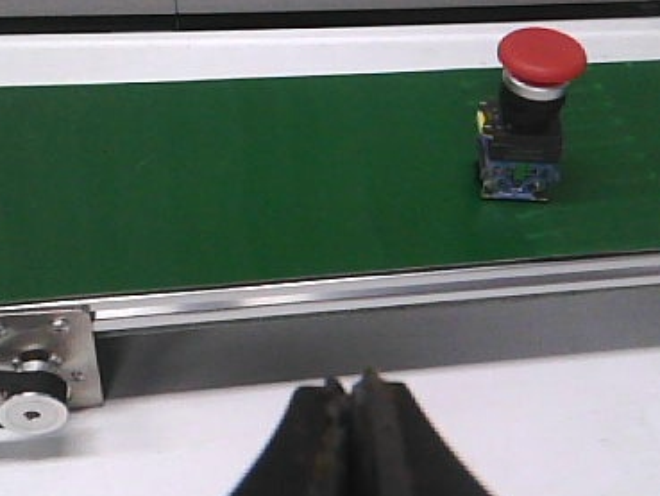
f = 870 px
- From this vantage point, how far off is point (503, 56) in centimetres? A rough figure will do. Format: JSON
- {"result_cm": 38}
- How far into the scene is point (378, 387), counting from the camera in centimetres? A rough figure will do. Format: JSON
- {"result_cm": 12}
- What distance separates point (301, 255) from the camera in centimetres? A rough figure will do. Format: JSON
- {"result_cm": 38}
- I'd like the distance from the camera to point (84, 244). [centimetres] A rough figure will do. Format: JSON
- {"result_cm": 38}
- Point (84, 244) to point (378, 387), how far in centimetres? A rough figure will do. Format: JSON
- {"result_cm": 29}
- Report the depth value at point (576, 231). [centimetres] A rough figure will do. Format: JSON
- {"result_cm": 40}
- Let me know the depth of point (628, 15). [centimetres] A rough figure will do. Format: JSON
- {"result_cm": 68}
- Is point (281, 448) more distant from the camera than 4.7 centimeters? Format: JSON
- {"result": true}
